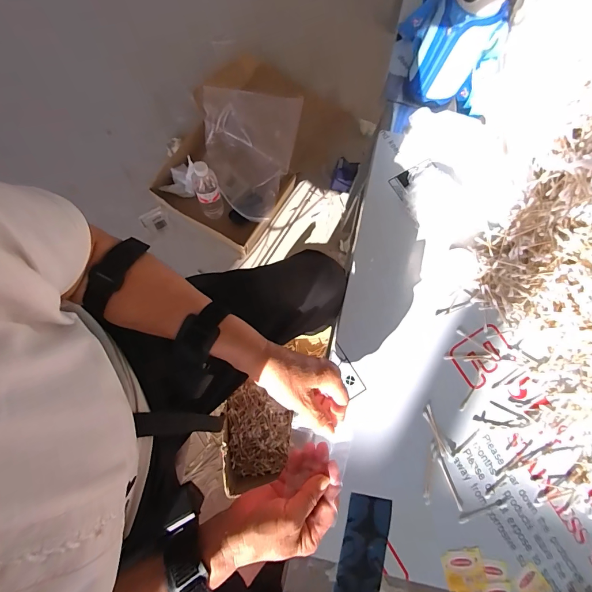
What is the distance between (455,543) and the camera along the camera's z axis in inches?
18.78

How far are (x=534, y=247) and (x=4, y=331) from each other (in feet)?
2.122

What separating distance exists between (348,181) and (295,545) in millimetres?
925

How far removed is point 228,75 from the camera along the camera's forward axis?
112.1cm

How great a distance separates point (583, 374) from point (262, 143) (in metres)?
0.922

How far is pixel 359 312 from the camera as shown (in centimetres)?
54.7

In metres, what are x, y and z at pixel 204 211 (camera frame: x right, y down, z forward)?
(-0.265, -0.246, 1.013)

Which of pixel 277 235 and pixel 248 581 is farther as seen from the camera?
pixel 277 235

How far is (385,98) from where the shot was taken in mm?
665

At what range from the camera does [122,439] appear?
0.255 meters

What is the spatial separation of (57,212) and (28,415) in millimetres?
153

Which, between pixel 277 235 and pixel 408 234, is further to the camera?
pixel 277 235

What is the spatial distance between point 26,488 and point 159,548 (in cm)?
20.3

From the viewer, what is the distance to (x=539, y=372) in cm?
53.1

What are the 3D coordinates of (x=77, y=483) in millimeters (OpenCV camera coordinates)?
(-132, 113, 211)

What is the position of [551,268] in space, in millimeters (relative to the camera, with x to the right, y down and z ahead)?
(389, -43, 532)

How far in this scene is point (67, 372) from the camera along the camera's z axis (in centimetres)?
21.7

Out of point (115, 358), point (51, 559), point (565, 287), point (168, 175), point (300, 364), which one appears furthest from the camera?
point (168, 175)

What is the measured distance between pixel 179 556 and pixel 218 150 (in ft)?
3.221

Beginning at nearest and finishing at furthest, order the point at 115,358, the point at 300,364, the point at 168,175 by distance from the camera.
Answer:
the point at 300,364, the point at 115,358, the point at 168,175

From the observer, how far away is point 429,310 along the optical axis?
549 millimetres

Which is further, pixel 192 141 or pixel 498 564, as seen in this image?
pixel 192 141

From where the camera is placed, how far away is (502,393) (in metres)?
0.526
